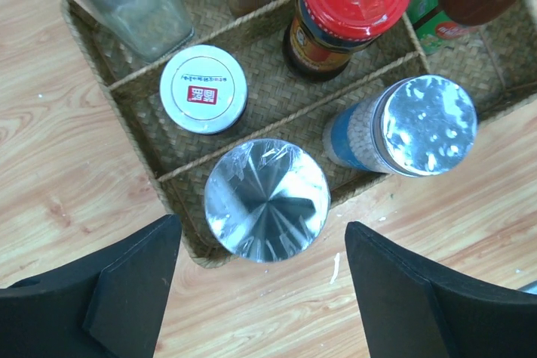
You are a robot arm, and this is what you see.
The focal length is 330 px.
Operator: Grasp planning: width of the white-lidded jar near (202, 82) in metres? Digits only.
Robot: 0.061
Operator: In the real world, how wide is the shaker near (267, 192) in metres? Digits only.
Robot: 0.067
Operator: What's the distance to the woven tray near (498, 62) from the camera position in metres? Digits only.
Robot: 0.326
